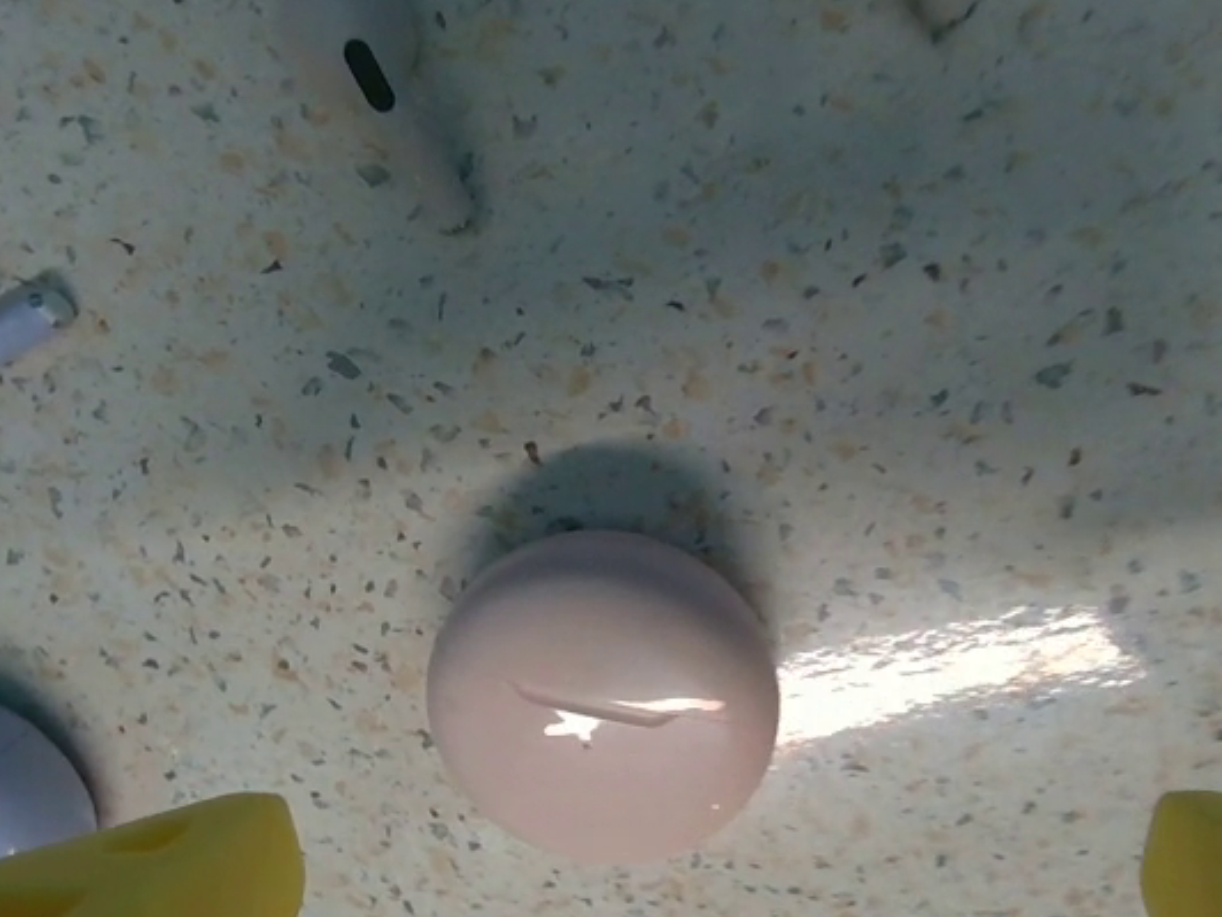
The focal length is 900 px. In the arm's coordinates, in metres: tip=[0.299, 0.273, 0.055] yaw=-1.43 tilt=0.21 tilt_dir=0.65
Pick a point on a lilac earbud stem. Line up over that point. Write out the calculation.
Lilac earbud stem: pixel (14, 325)
Going straight down, the gripper lands at: (740, 705)
Error right in the picture ~ -0.103 m
Error up in the picture ~ 0.050 m
Picture right, in the arm's axes = (cos(yaw), sin(yaw)) = (cos(-1.43), sin(-1.43)) = (0.140, -0.990)
Picture up, in the arm's axes = (-sin(yaw), cos(yaw)) = (0.990, 0.140)
Move = error right * picture right + error up * picture up = -0.103 * (0.140, -0.990) + 0.050 * (0.990, 0.140) = (0.035, 0.109) m
Target = tip + move = (0.299, 0.273) + (0.035, 0.109) = (0.334, 0.382) m
Distance to move = sqrt(0.035**2 + 0.109**2) = 0.114 m
Lined up already (within 0.02 m)? 0.114 >= 0.02, so no
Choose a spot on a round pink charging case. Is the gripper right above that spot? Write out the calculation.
Round pink charging case: pixel (605, 692)
Going straight down, the gripper lands at: (740, 705)
Error right in the picture ~ -0.018 m
Error up in the picture ~ 0.005 m
Picture right, in the arm's axes = (cos(yaw), sin(yaw)) = (cos(-1.43), sin(-1.43)) = (0.140, -0.990)
Picture up, in the arm's axes = (-sin(yaw), cos(yaw)) = (0.990, 0.140)
Move = error right * picture right + error up * picture up = -0.018 * (0.140, -0.990) + 0.005 * (0.990, 0.140) = (0.002, 0.019) m
Target = tip + move = (0.299, 0.273) + (0.002, 0.019) = (0.301, 0.292) m
Distance to move = sqrt(0.002**2 + 0.019**2) = 0.019 m
Lined up (within 0.02 m)? 0.019 < 0.02, so yes
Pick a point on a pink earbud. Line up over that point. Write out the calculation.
Pink earbud: pixel (377, 72)
Going straight down, the gripper lands at: (740, 705)
Error right in the picture ~ -0.041 m
Error up in the picture ~ 0.080 m
Picture right, in the arm's axes = (cos(yaw), sin(yaw)) = (cos(-1.43), sin(-1.43)) = (0.140, -0.990)
Picture up, in the arm's axes = (-sin(yaw), cos(yaw)) = (0.990, 0.140)
Move = error right * picture right + error up * picture up = -0.041 * (0.140, -0.990) + 0.080 * (0.990, 0.140) = (0.073, 0.052) m
Target = tip + move = (0.299, 0.273) + (0.073, 0.052) = (0.372, 0.325) m
Distance to move = sqrt(0.073**2 + 0.052**2) = 0.090 m
Lined up already (within 0.02 m)? 0.090 >= 0.02, so no
